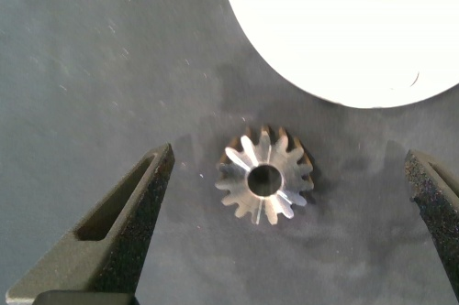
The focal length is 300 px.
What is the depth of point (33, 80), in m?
0.14
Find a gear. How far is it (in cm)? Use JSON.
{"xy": [265, 170], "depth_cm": 13.2}
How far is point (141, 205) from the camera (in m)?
0.09
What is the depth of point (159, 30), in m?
0.13
